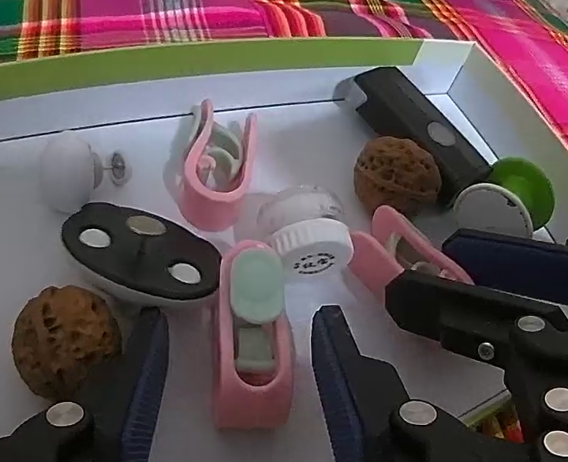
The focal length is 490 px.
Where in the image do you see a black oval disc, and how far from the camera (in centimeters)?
(141,253), 12.6 centimeters

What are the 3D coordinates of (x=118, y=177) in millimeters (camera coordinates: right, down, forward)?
(-57, -18, 161)

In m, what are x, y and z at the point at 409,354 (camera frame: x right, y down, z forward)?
(0.041, 0.040, 0.152)

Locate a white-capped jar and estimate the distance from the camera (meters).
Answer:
(311, 241), 0.138 meters

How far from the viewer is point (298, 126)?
7.82 inches

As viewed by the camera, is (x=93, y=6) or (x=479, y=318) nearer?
(x=479, y=318)

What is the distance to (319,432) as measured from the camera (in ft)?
0.429

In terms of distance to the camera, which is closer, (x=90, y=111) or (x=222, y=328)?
(x=222, y=328)

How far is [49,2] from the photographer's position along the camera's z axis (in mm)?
215

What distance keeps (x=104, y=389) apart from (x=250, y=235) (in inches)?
3.36

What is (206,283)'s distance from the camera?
0.127 meters

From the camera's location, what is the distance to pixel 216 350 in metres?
0.120

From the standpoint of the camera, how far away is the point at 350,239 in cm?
15.7

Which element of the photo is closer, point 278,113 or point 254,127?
point 254,127

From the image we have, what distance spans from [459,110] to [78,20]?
0.660ft

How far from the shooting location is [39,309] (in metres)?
0.106

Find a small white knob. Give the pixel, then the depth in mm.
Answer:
(70,170), 134 mm

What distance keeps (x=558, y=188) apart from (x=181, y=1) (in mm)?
213

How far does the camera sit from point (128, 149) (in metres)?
0.170

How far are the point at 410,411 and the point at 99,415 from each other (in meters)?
0.055
